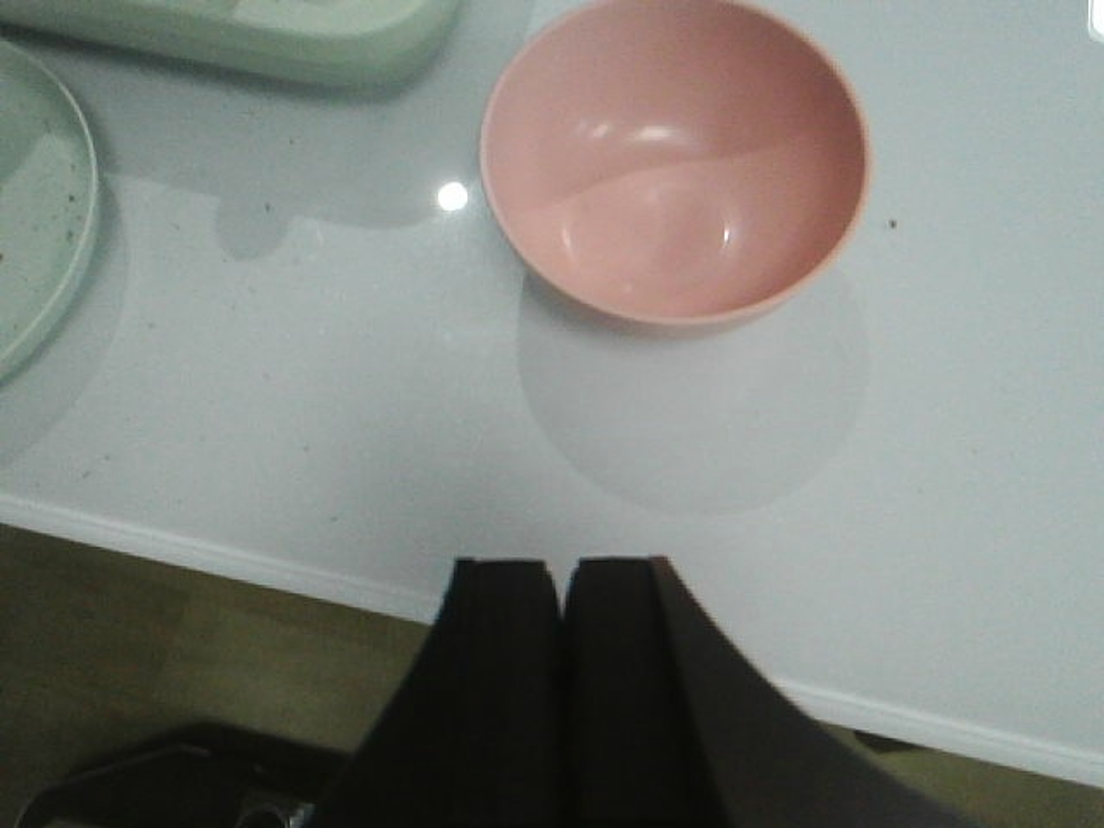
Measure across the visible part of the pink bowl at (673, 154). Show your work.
Real size ≈ 13.7 cm
Edges: (482, 162), (866, 162)
Size in the image = 866 − 482 = 384 px
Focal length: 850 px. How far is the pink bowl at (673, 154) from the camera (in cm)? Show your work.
Depth = focal length × real size ÷ size in the image = 850 × 13.7 ÷ 384 = 30.3 cm
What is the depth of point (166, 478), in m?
0.32
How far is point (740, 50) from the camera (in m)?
0.32
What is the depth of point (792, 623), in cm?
29.7
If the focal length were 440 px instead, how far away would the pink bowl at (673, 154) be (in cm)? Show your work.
Depth = focal length × real size ÷ size in the image = 440 × 13.7 ÷ 384 = 15.7 cm
